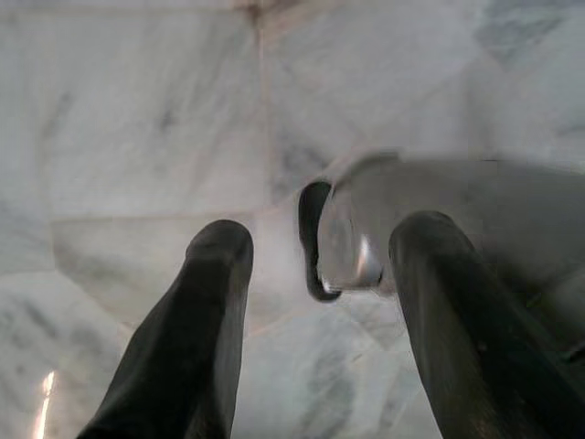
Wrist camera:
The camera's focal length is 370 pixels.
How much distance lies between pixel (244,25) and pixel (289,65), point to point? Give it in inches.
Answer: 3.5 inches
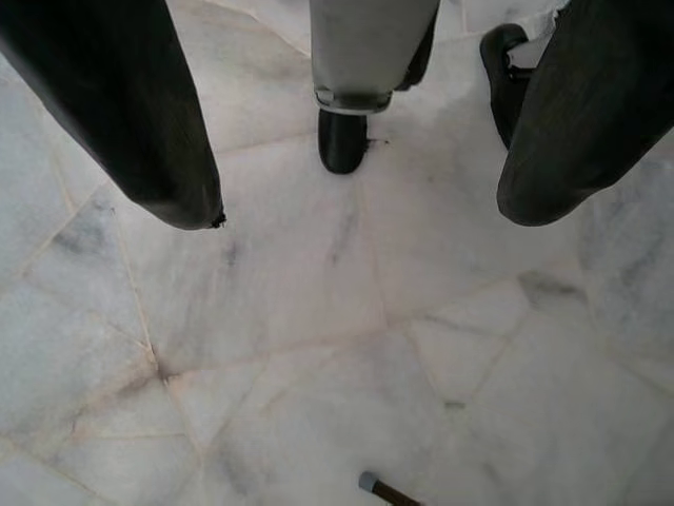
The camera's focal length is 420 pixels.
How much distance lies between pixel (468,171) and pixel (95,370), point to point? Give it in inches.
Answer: 25.5 inches
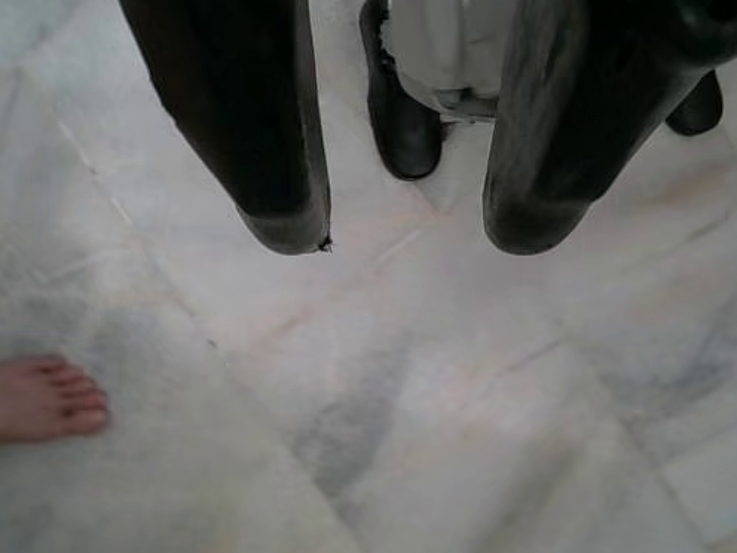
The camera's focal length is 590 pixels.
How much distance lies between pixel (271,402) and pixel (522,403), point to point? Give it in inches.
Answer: 10.8 inches
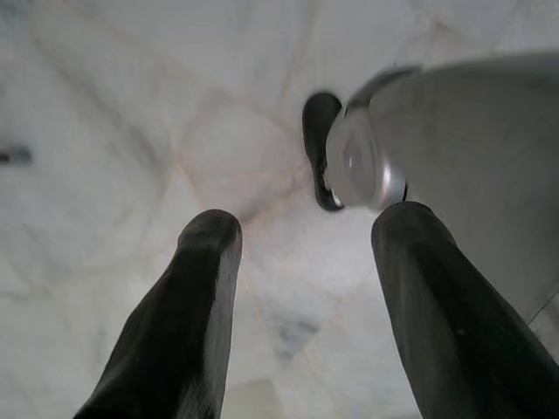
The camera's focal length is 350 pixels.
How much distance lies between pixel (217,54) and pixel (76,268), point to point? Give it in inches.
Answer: 18.1 inches
